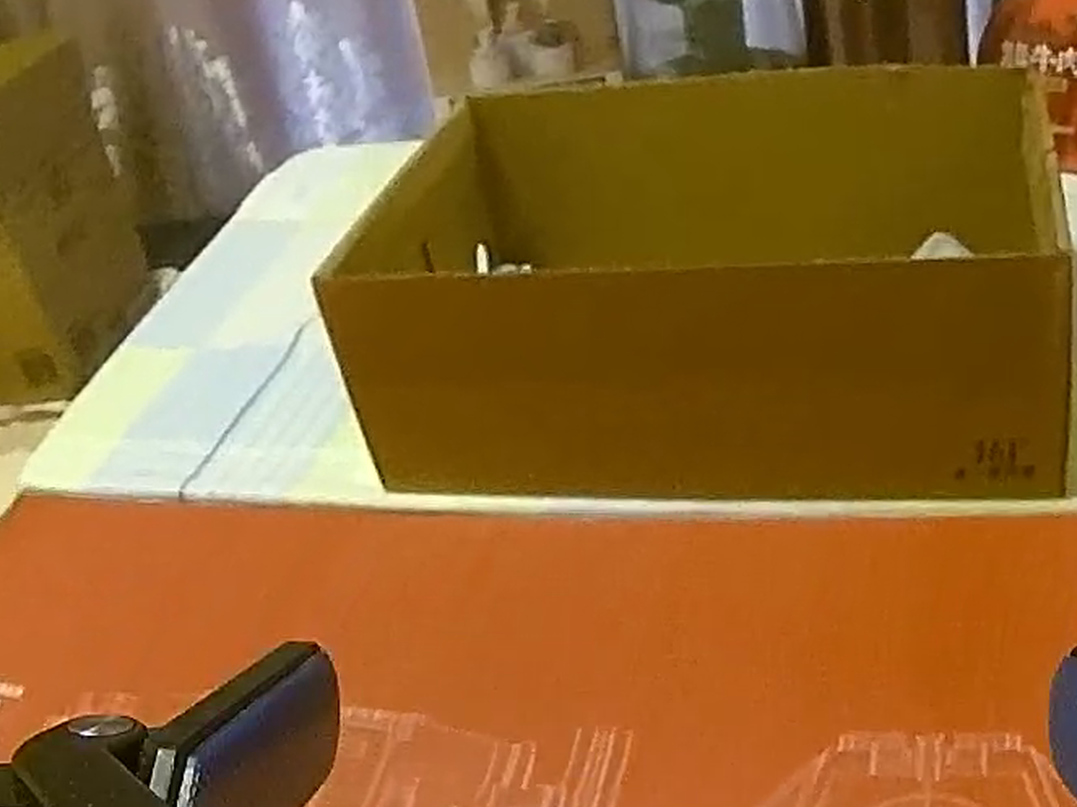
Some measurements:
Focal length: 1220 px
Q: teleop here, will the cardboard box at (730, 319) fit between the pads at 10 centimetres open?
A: No.
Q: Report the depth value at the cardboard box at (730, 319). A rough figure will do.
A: 50 centimetres.
